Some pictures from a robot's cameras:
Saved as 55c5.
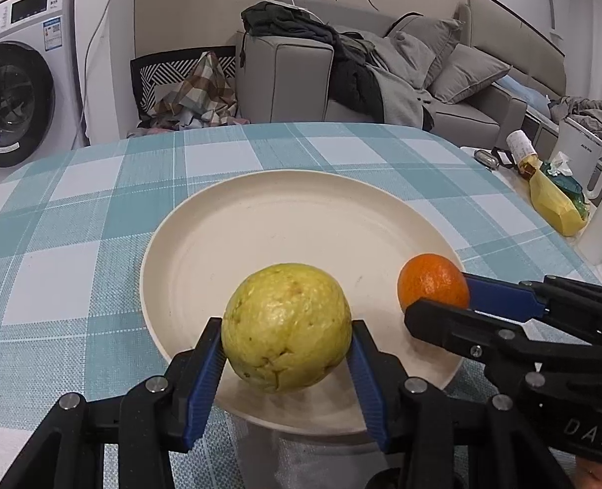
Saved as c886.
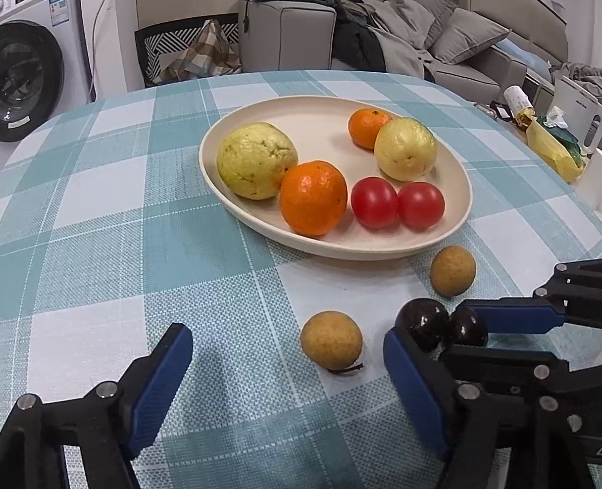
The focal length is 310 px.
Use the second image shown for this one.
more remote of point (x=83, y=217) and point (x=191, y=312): point (x=83, y=217)
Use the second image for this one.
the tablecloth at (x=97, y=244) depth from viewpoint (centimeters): 16
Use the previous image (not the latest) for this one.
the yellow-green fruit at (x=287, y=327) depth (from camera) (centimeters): 9
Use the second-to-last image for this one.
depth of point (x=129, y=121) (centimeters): 109
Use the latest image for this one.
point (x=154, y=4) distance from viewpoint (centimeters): 101
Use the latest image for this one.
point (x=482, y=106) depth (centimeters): 64
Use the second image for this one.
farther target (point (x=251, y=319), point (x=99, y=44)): point (x=99, y=44)
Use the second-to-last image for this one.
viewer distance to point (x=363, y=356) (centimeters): 10
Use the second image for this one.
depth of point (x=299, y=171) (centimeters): 16
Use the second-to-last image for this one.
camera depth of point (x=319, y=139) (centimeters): 37
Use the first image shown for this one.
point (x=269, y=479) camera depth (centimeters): 10
